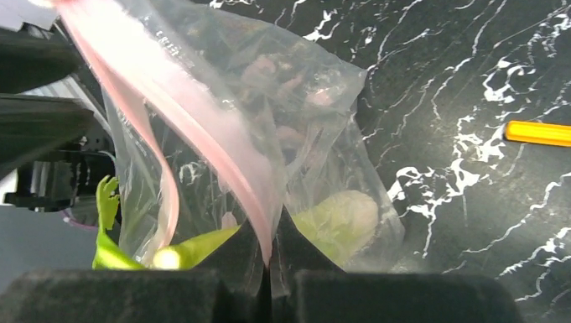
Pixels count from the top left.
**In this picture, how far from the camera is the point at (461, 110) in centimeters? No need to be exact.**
36

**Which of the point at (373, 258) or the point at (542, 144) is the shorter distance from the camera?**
point at (542, 144)

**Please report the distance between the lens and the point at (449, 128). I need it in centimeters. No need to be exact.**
36

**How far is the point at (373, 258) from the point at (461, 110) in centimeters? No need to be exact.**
17

